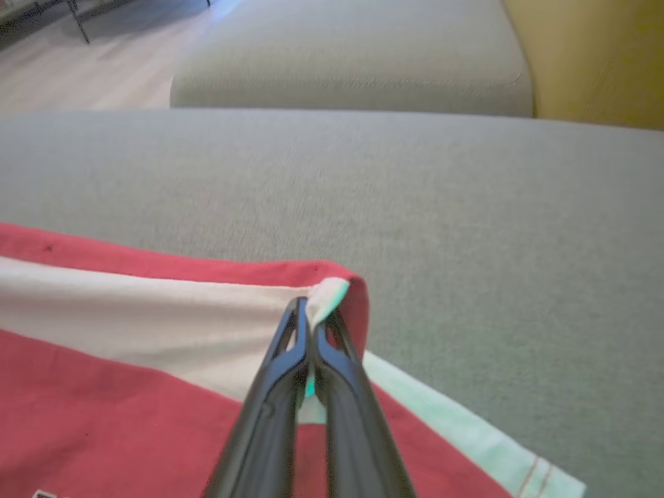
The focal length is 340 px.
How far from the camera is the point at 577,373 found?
16.5 cm

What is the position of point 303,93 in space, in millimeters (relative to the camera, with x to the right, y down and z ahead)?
(-42, -227, 516)

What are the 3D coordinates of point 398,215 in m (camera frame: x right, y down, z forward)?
(0.044, -0.022, 0.235)

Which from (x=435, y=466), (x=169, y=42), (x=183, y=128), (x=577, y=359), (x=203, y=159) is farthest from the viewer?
(x=169, y=42)

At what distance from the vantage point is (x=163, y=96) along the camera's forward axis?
1267mm

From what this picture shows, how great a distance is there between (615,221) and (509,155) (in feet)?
0.288

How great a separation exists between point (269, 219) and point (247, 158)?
0.269 ft

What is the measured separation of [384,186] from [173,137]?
21.0cm

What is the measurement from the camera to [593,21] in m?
0.414

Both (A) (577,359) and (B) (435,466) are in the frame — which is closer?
(B) (435,466)

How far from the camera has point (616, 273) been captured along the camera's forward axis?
203 mm

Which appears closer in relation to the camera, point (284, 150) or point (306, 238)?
point (306, 238)

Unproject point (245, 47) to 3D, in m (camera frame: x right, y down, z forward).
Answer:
(-0.136, -0.315, 0.548)

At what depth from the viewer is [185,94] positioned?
1.812ft

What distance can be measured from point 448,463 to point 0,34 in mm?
3210

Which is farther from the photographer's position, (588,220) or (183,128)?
(183,128)

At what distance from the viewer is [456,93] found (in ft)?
1.620

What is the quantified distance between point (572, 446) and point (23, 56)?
2584 millimetres

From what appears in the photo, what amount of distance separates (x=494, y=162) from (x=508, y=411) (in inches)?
7.53

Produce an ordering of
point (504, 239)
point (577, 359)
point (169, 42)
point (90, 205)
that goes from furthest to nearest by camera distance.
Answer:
point (169, 42), point (90, 205), point (504, 239), point (577, 359)

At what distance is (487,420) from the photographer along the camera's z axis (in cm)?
15.1

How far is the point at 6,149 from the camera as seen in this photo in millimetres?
333

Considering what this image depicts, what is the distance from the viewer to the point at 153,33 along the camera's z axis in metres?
1.765
